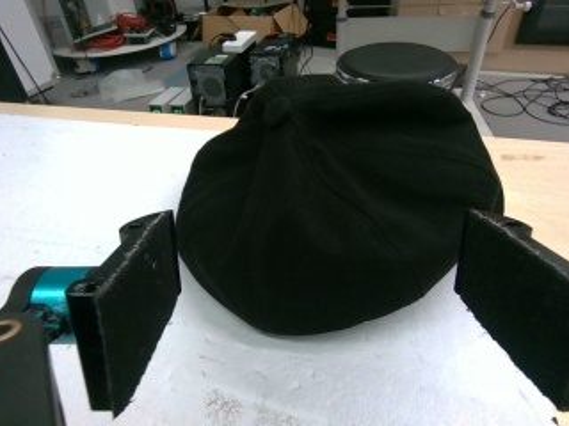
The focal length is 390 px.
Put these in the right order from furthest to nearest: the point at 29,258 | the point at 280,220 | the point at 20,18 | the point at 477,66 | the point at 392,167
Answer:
the point at 20,18 > the point at 477,66 > the point at 29,258 > the point at 392,167 > the point at 280,220

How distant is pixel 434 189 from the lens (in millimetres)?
228

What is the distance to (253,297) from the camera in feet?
0.715

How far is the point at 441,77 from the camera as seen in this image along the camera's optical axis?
0.970 m

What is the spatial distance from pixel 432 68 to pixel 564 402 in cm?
105.3

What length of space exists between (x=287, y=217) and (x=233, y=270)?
47 mm

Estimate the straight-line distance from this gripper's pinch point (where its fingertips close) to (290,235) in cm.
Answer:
9.6

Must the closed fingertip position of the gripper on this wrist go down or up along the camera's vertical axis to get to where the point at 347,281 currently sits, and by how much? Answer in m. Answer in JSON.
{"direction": "down", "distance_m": 0.030}

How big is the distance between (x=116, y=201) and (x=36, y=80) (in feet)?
7.383

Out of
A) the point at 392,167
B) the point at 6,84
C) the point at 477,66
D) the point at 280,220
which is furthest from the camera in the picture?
the point at 477,66

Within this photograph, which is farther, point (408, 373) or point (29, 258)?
point (29, 258)

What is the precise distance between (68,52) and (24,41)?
1.948 ft

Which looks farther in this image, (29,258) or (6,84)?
(6,84)

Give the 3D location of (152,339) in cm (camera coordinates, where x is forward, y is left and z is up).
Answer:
(8.4, 2.9, -2.8)

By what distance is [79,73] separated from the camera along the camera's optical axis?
2607 mm

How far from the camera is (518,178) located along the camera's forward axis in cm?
37.7

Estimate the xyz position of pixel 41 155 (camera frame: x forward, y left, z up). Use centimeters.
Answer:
(42.2, 27.0, 6.4)

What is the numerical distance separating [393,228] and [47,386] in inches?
7.41

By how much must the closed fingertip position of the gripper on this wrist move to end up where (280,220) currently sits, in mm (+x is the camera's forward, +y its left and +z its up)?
(98, 9, 2)

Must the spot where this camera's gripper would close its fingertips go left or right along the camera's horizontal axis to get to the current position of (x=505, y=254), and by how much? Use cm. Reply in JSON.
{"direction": "right", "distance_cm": 4.2}

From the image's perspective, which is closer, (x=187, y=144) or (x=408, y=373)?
(x=408, y=373)

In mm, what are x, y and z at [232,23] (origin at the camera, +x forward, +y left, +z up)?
(2432, 334, 1200)

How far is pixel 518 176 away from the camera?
37.8cm

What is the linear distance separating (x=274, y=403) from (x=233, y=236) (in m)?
0.095

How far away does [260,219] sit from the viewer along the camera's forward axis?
0.716 ft

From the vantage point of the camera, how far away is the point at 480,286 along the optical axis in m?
0.094

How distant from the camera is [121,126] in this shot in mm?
462
